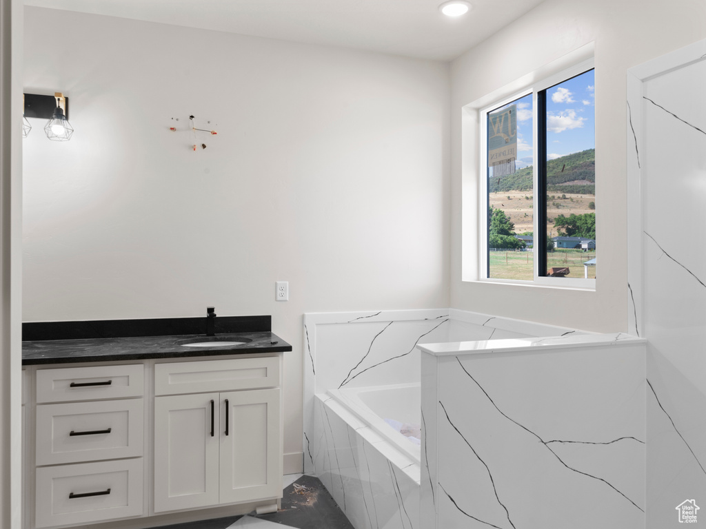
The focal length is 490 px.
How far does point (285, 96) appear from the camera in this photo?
9.48ft

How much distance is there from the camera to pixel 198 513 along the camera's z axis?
233 centimetres

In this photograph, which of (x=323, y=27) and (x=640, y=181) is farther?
(x=323, y=27)

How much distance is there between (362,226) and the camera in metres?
3.04

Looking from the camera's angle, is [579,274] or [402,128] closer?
[579,274]

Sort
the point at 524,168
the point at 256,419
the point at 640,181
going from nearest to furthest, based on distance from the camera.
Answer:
the point at 640,181 < the point at 256,419 < the point at 524,168

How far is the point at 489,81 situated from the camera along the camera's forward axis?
286cm

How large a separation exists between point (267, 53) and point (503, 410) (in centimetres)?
232

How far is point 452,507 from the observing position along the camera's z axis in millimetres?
1602

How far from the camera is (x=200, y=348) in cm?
226

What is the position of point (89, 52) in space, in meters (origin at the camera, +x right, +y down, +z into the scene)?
(-1.37, -1.10, 2.56)

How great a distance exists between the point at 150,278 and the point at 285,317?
0.77 meters

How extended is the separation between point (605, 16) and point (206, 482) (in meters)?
2.70

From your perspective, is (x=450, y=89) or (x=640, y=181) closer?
(x=640, y=181)

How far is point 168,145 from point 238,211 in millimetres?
508

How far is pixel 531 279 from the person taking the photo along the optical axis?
9.06 feet

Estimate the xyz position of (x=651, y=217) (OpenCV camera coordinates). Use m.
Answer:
(1.15, -0.18, 1.90)

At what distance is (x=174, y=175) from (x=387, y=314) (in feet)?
4.86

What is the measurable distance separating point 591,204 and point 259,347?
1727mm

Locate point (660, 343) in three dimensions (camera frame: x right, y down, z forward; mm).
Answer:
(1164, 299, 1865)

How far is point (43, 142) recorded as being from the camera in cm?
249

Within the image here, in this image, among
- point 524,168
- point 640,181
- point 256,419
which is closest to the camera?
point 640,181

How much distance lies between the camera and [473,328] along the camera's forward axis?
9.75ft
